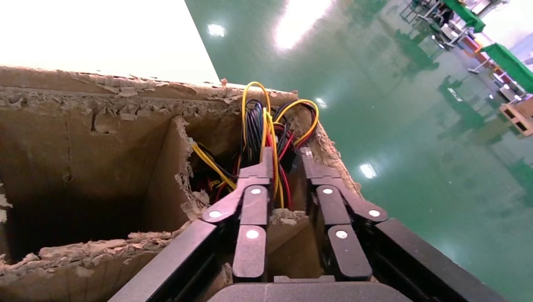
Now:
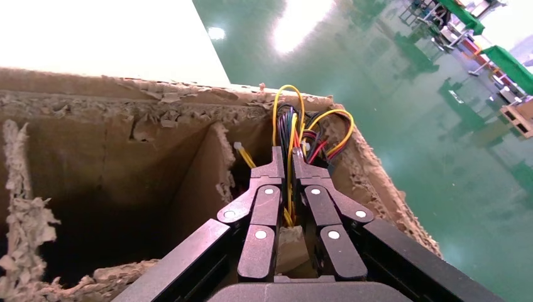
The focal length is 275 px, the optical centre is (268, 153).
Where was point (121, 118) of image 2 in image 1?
[79, 111]
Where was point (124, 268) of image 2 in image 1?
[71, 247]
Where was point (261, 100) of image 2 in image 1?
[221, 95]
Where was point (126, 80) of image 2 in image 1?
[82, 74]
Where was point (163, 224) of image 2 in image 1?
[139, 215]
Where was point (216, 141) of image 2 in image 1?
[176, 133]
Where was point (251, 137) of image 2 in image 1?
[215, 131]
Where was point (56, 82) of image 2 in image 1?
[10, 75]
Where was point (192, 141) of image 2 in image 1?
[155, 134]
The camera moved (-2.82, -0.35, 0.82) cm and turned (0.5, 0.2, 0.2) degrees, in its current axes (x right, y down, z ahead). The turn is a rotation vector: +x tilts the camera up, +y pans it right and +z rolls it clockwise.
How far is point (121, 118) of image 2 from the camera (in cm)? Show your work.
Match in image 1: (79, 111)
Lens distortion: small
Without the rotation = (79, 111) rotated by (-0.5, -0.2, -0.2) degrees = (78, 114)
Parallax in x = 78 − 121 = -43 px
Pixels from centre = 78 − 268 = -190 px
Depth = (focal length × move right − pixels from centre × move ahead) ÷ parallax = (275 × (-2.82) − (-190) × 0.82) ÷ (-43) = (-775.5 − (-155.8)) ÷ (-43) = -619.7 ÷ (-43) = 14.4 cm
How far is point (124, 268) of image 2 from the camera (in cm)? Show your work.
Match in image 1: (71, 247)
Lens distortion: small
Without the rotation = (71, 247) rotated by (-0.5, -0.2, -0.2) degrees = (69, 251)
Parallax in x = 69 − 124 = -55 px
Pixels from centre = 69 − 268 = -199 px
Depth = (focal length × move right − pixels from centre × move ahead) ÷ parallax = (275 × (-2.82) − (-199) × 0.82) ÷ (-55) = (-775.5 − (-163.18)) ÷ (-55) = -612.32 ÷ (-55) = 11.1 cm
